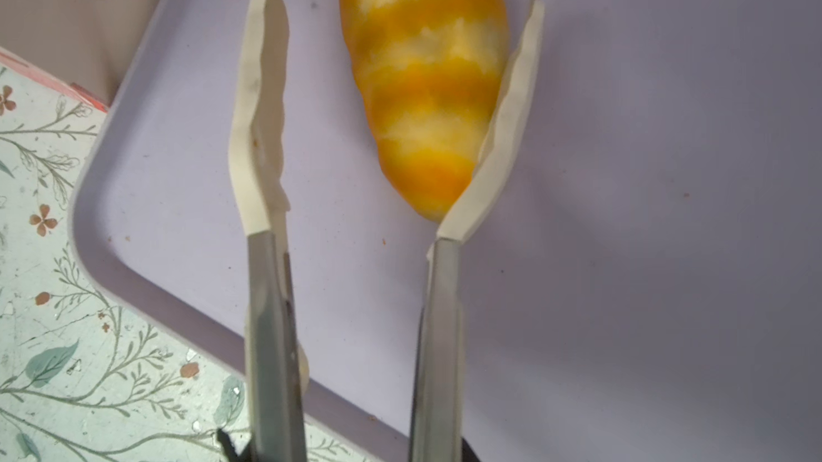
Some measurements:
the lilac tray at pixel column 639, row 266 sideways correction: 11.7 cm right.
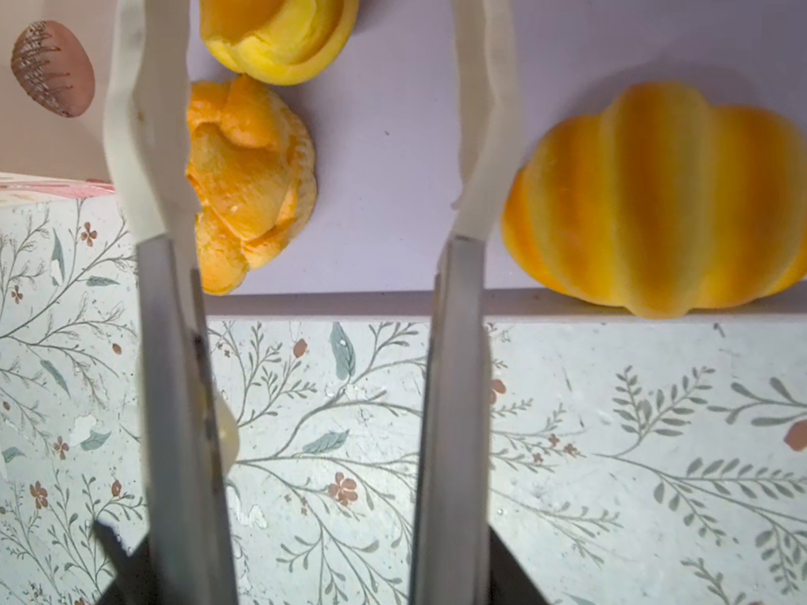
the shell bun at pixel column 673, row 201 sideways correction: 9.7 cm right.
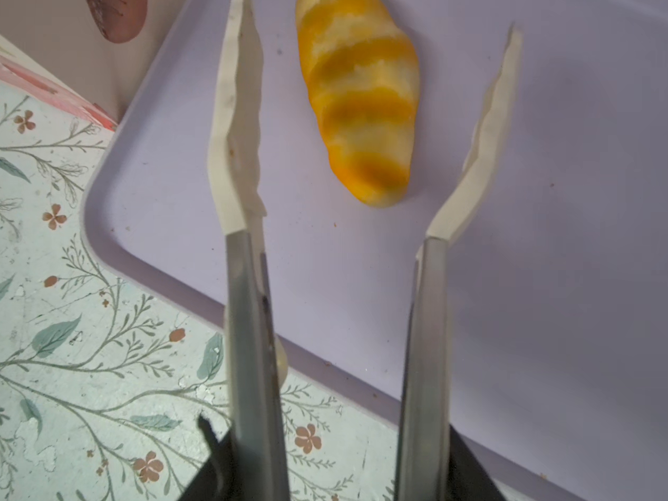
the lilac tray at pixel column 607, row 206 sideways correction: 14.9 cm right.
